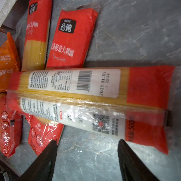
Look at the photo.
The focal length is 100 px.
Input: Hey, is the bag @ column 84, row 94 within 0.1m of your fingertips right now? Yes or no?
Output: Yes.
